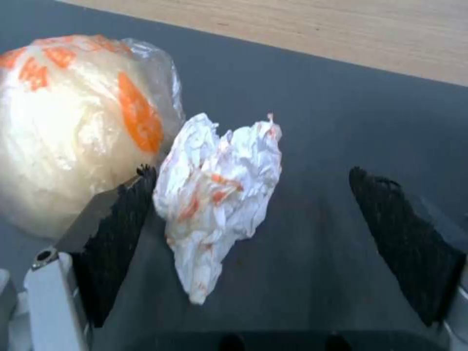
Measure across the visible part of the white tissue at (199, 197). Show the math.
Real span ≈ 5.2 cm
Edges: (157, 182), (262, 221)
Span in pixels = √((262 - 157)² + (221 - 182)²) = 112 px
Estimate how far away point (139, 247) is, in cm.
12.7
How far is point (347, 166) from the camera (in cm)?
17.2
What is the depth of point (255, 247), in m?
0.134
